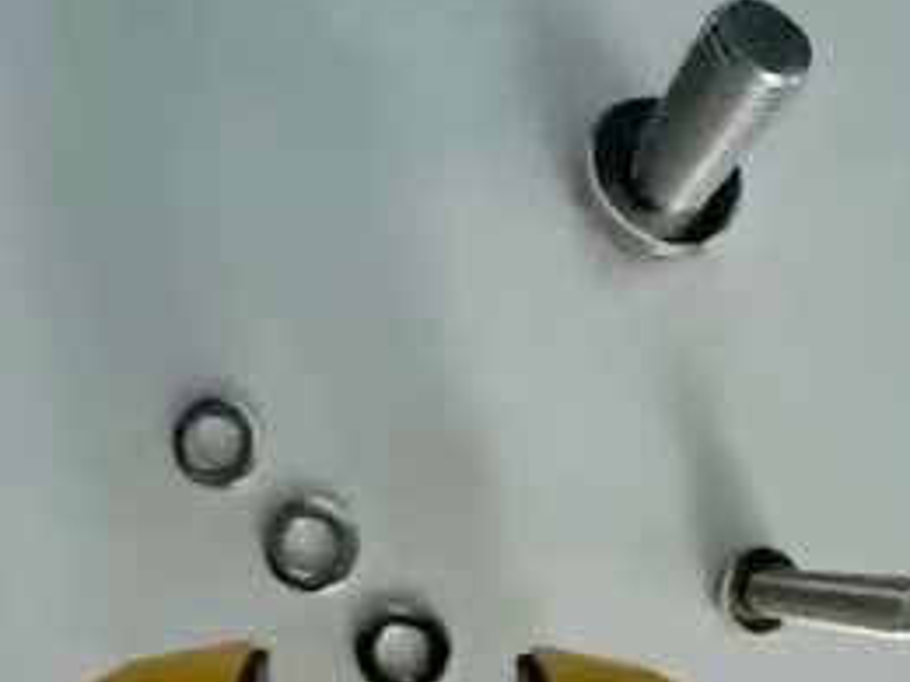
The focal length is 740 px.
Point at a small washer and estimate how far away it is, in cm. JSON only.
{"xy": [313, 543], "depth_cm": 15.0}
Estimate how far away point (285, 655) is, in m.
0.145
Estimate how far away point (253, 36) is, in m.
0.185
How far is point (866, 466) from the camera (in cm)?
14.7
